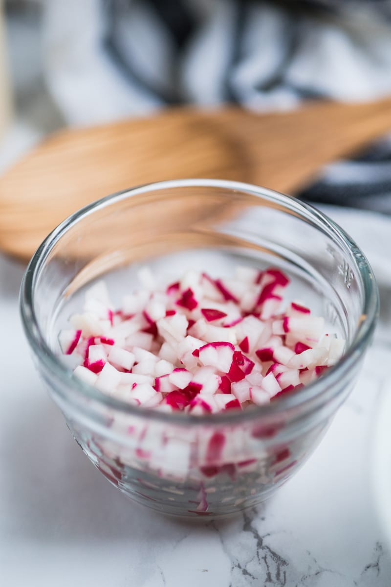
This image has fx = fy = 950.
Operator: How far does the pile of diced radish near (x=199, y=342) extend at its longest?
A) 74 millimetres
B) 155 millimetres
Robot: A
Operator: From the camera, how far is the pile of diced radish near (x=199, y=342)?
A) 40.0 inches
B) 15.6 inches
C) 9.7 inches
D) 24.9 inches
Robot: C
